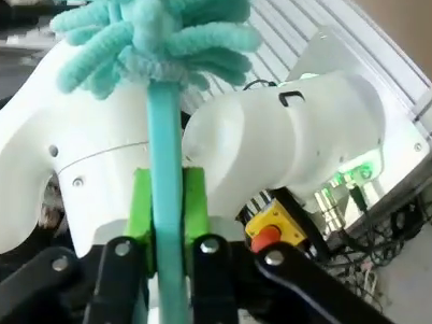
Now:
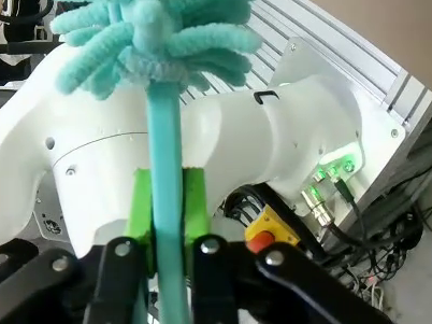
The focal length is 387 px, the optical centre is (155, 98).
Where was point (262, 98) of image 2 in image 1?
[287, 99]
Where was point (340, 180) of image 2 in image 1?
[355, 186]
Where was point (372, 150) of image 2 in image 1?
[392, 158]
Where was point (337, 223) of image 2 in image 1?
[347, 227]
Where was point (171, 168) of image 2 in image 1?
moved
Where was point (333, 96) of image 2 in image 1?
[360, 98]
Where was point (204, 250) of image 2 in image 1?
on the gripper
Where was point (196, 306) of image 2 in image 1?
on the gripper
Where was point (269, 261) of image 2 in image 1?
on the gripper
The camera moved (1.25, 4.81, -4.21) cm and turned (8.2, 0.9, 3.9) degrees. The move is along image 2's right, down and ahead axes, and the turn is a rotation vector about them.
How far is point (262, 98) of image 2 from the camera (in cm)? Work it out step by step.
Same point in image 1: (287, 99)
Lens distortion: too large to triangulate
Depth ≈ 43.2 cm
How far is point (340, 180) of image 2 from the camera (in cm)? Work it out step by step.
Same point in image 1: (355, 186)
Lens distortion: too large to triangulate
Depth ≈ 46.5 cm
